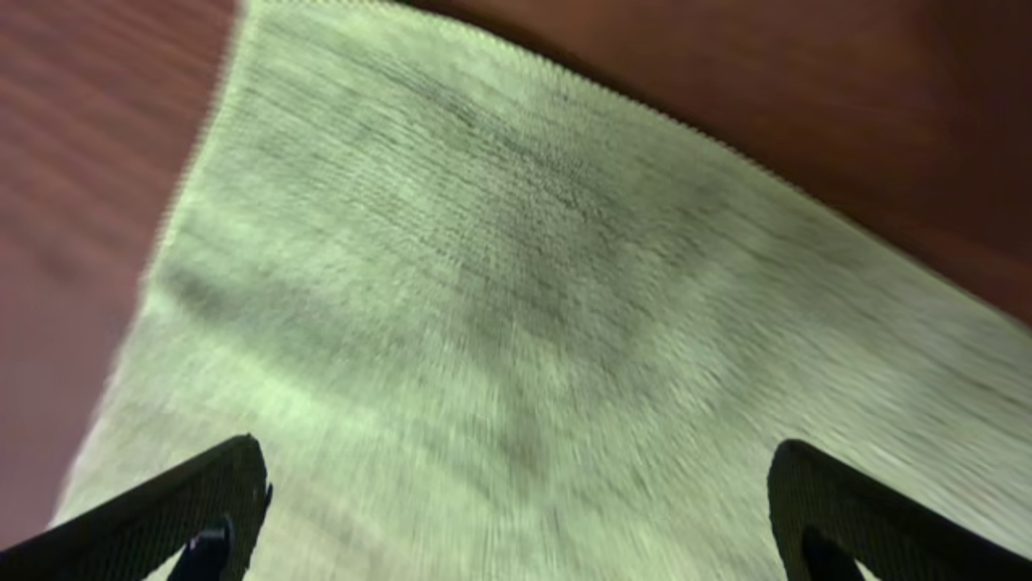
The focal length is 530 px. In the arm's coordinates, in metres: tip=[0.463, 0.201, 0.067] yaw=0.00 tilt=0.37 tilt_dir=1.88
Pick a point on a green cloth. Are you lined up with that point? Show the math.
Green cloth: at (518, 312)
Spot straight below the gripper: (540, 379)
Gap right in the picture ≈ -0.007 m
Gap up in the picture ≈ 0.022 m
Picture right, in the arm's axes = (cos(yaw), sin(yaw)) = (cos(0.00), sin(0.00)) = (1.000, 0.000)
Picture up, in the arm's axes = (-sin(yaw), cos(yaw)) = (0.000, 1.000)
Move = gap right × picture right + gap up × picture up = -0.007 × (1.000, 0.000) + 0.022 × (0.000, 1.000) = (-0.007, 0.022) m
Target = tip + move = (0.463, 0.201) + (-0.007, 0.022) = (0.456, 0.223) m
Length of the move = √((-0.007)² + 0.022²) = 0.023 m
Lined up (within 0.02 m)? 0.023 ≥ 0.02, so no
